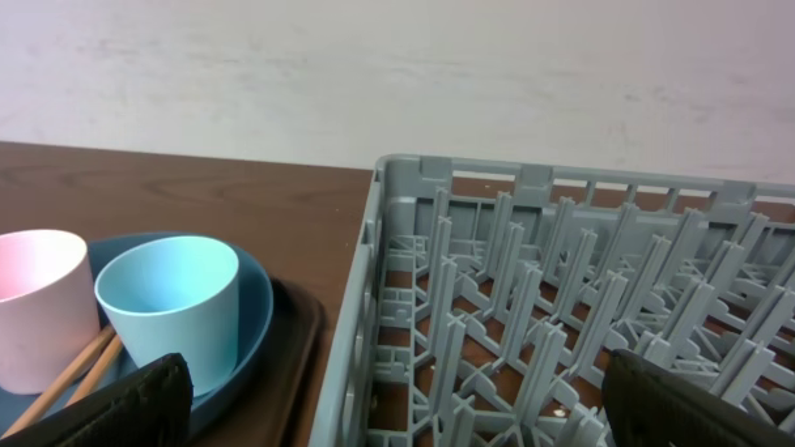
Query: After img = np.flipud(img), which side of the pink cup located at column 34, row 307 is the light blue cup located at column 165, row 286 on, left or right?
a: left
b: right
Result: b
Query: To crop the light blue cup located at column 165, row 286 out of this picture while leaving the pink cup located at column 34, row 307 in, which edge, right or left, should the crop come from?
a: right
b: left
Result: a
